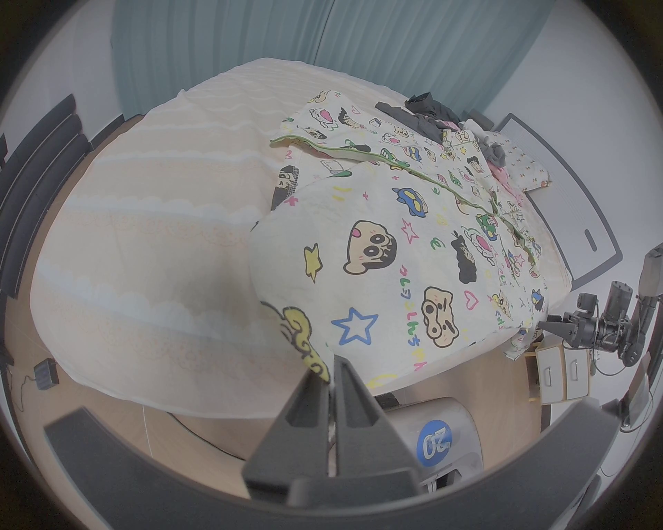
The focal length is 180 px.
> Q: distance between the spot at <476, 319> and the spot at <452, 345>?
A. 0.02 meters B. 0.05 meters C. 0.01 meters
B
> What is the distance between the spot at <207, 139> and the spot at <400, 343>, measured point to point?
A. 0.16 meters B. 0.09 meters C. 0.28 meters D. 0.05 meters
C
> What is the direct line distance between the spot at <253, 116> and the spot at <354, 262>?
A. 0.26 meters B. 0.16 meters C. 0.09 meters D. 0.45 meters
A
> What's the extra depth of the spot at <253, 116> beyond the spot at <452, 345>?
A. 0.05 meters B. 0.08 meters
B
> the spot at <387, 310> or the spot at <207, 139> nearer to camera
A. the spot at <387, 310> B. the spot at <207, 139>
A
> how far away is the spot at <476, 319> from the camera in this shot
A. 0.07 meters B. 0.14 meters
B
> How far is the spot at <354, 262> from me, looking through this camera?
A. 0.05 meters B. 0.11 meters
B
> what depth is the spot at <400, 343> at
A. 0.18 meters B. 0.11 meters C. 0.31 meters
B
